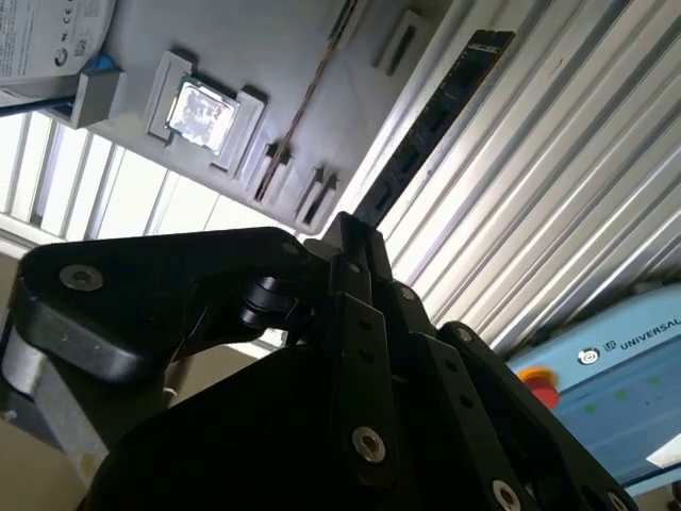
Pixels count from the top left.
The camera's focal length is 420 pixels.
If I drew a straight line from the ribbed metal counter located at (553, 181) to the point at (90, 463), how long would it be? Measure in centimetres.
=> My estimate is 31.8 cm.
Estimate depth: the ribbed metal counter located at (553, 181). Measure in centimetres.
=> I'd estimate 30.2 cm.
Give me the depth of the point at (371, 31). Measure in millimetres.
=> Estimated at 249 mm.
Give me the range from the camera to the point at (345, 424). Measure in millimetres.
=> Roughly 63 mm.
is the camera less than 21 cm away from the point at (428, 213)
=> Nope.
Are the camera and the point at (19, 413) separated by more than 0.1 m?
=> Nope.
